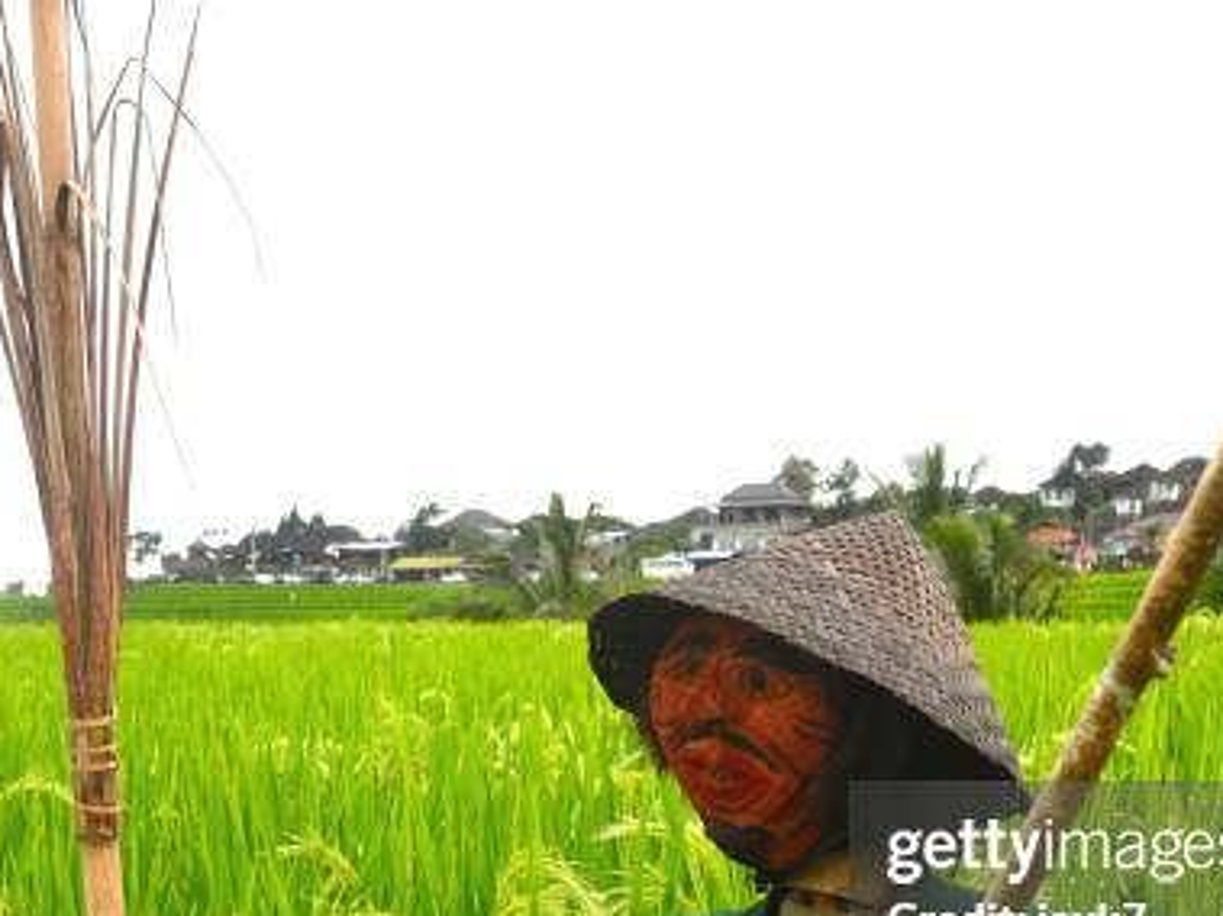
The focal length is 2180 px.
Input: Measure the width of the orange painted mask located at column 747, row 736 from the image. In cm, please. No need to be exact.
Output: 15 centimeters
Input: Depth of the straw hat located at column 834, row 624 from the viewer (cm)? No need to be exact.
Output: 182 centimeters
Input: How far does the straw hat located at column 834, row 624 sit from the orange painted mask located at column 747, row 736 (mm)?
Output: 131 millimeters
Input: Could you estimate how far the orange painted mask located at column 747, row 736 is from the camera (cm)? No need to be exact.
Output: 188 centimeters
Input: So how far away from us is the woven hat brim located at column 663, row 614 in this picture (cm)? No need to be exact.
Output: 195 centimeters
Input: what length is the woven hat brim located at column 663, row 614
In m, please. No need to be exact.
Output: 0.42 meters
